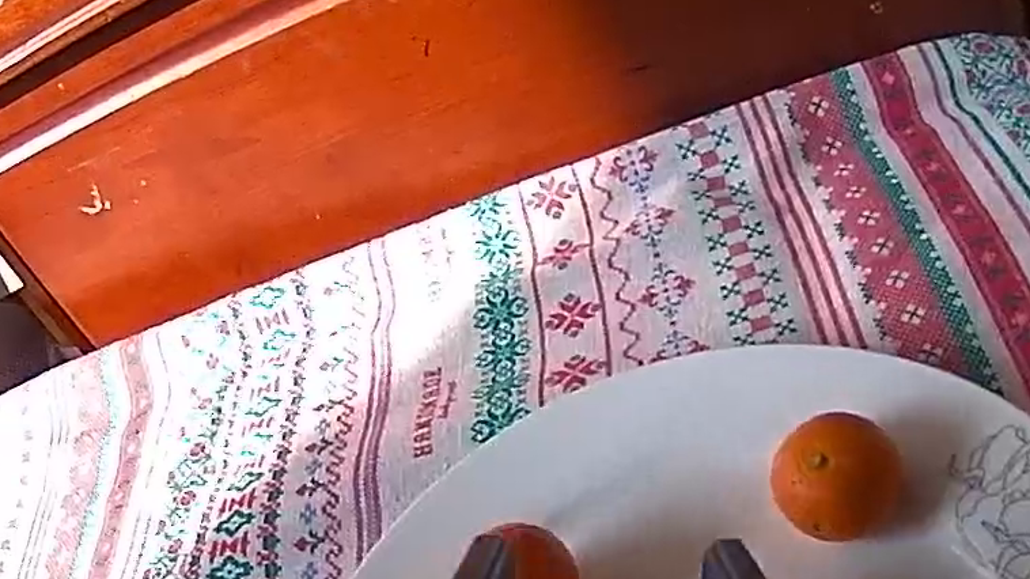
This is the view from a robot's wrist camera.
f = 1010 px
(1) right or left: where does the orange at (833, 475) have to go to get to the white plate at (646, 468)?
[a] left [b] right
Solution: a
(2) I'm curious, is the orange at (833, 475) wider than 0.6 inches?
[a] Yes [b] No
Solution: a
